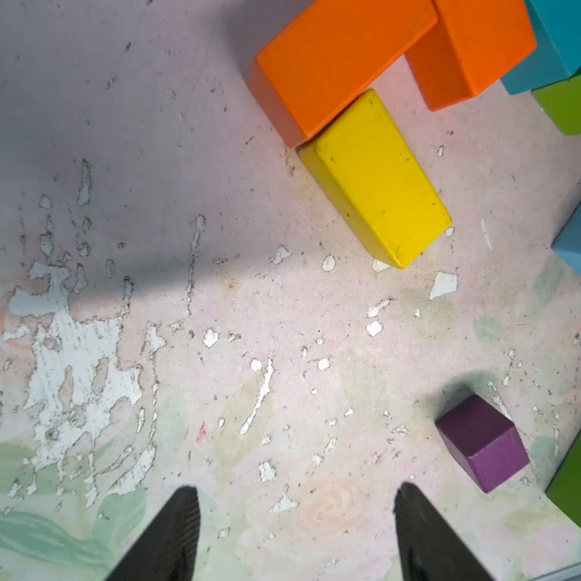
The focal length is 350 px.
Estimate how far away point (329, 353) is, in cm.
17.5
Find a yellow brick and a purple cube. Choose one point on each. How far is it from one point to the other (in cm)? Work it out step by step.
Yellow brick: at (364, 166), depth ≈ 12.8 cm
Purple cube: at (478, 432), depth ≈ 18.2 cm
Offset in the image plane ≈ 13.2 cm
Depth offset = 18.2 − 12.8 = 5.4 cm
Straight-line distance = √(offset in the image plane² + depth offset²) = √(13.2² + 5.4²) = 14.3 cm
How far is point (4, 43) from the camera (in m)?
0.119
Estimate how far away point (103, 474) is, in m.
0.166
